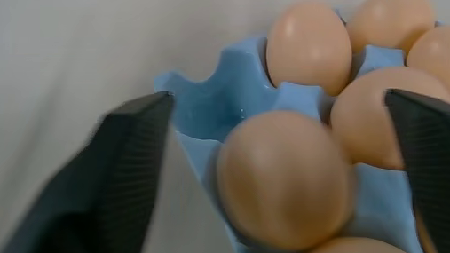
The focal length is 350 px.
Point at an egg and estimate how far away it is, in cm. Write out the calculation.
Position in the image: (285, 177)
Opposite edges: (246, 119), (320, 242)
Size in the image = sqrt((320 - 246)^2 + (242 - 119)^2) = 144 px
Physical size: about 4.6 cm
Distance = focal length * physical size / size in the image = 350 * 4.6 / 144 = 11.2 cm
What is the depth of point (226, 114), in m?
0.171
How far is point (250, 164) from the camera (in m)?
0.111
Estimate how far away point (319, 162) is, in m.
0.109
